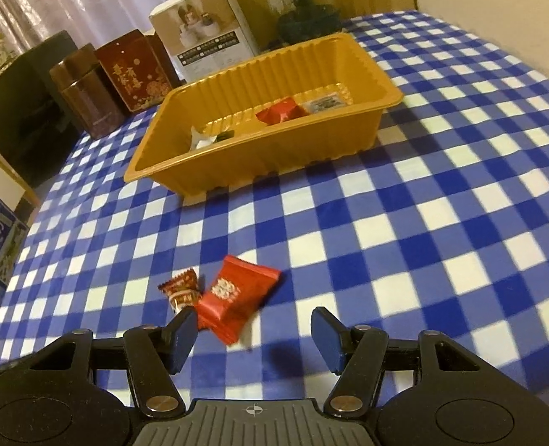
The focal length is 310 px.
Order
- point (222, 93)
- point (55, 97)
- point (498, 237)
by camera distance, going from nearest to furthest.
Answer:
point (498, 237) → point (222, 93) → point (55, 97)

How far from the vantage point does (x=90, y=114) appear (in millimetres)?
530

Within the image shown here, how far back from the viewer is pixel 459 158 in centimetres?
25.0

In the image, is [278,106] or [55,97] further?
[55,97]

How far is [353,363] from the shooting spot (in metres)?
0.07

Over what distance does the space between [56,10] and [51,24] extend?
74 mm

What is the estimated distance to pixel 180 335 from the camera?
0.10 meters

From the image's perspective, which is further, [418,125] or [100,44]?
[100,44]

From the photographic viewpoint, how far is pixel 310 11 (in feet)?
1.50

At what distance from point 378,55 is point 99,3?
4.480ft

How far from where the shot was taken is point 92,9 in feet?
3.38

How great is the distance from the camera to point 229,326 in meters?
0.20

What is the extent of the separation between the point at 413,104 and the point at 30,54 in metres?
0.88

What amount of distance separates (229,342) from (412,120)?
28.2 centimetres

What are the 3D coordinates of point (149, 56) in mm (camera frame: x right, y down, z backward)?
(-225, -313, -491)

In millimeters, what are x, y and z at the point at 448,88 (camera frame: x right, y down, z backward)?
(220, -170, -324)

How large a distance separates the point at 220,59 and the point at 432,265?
18.53 inches

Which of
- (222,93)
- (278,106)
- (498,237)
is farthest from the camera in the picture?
(222,93)

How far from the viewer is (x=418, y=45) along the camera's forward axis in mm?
422

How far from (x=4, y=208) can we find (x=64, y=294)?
708 mm

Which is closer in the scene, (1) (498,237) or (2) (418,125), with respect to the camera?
(1) (498,237)

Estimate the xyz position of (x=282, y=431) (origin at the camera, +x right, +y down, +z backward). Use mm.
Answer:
(2, 38, -49)

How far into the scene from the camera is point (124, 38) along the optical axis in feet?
1.48
